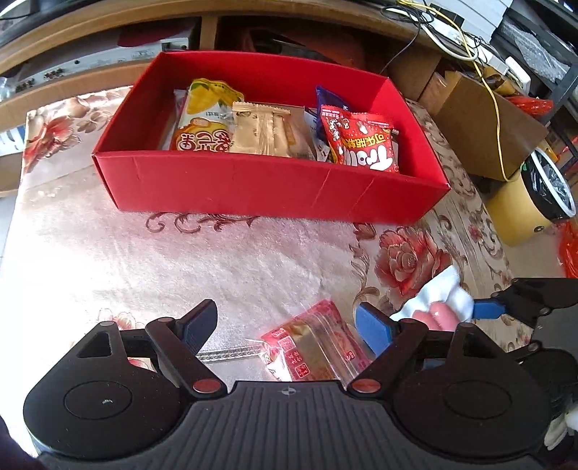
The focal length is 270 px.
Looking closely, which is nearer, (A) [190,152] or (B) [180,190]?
(A) [190,152]

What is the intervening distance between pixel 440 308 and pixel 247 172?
0.569 ft

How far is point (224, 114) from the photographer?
24.3cm

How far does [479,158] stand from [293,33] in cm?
50.4

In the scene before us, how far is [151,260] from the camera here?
0.617 ft

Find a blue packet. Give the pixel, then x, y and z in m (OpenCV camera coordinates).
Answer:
(327, 99), at (0.045, -0.165, 0.278)

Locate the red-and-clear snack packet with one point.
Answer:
(316, 347)

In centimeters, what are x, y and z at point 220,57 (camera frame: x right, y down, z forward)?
(-7.6, -20.9, 24.5)

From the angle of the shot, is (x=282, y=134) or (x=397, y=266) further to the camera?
(x=397, y=266)

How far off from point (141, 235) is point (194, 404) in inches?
6.98

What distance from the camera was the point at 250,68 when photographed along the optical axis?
0.26 metres

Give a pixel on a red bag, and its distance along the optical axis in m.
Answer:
[365, 145], 0.230 m

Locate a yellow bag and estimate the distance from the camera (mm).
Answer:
[206,119], 231 mm

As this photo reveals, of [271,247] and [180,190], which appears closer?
[180,190]

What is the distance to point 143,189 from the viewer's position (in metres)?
0.18

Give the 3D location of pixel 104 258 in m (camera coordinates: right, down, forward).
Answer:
(-0.146, 0.012, 0.179)

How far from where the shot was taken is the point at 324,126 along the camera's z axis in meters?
0.24

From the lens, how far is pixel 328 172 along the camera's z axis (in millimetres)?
179

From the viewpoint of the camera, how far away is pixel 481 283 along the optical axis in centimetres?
24.6

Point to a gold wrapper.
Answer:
[264, 130]

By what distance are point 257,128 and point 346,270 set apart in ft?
0.45

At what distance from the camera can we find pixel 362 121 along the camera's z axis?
9.04 inches
